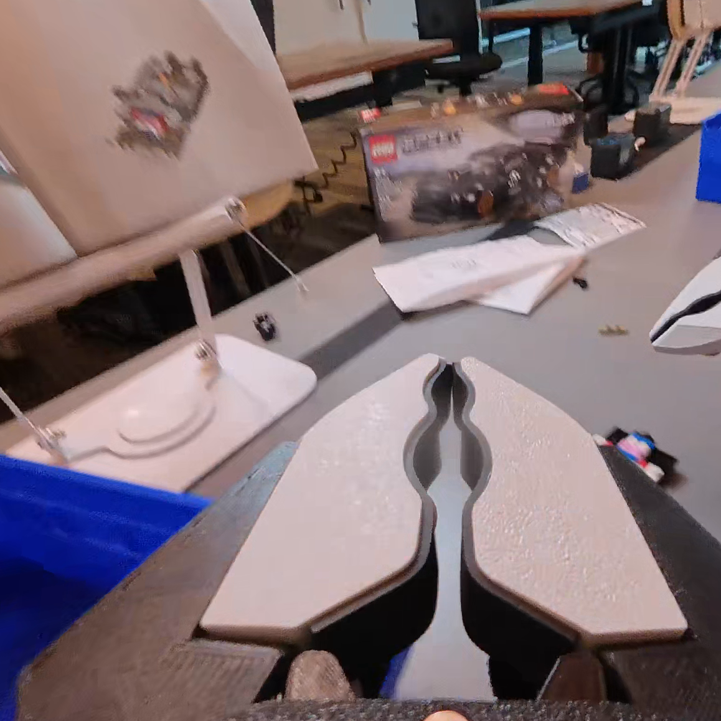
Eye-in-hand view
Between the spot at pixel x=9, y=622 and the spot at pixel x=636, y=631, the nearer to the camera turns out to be the spot at pixel x=636, y=631.
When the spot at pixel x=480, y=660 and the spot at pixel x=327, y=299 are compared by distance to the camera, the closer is the spot at pixel x=480, y=660.
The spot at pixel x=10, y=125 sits 30.8 cm from the camera.
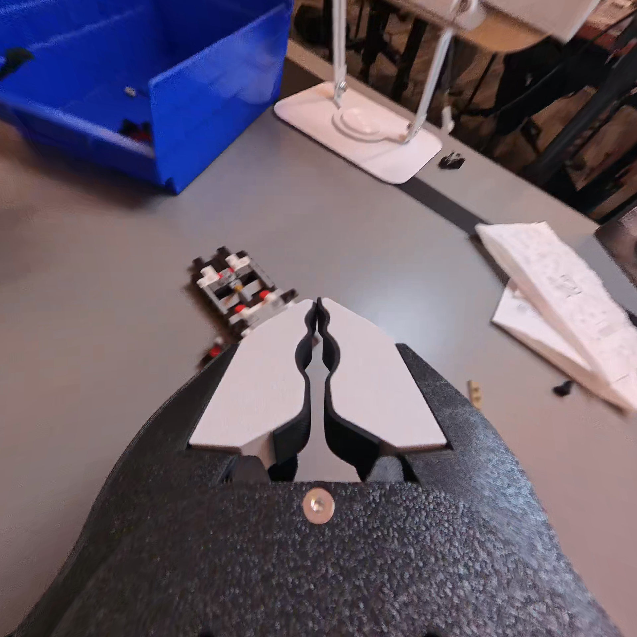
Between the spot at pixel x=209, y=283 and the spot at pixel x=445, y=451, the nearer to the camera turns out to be the spot at pixel x=445, y=451.
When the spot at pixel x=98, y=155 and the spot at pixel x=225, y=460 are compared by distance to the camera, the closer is the spot at pixel x=225, y=460.
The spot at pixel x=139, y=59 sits 37.3 cm from the camera.
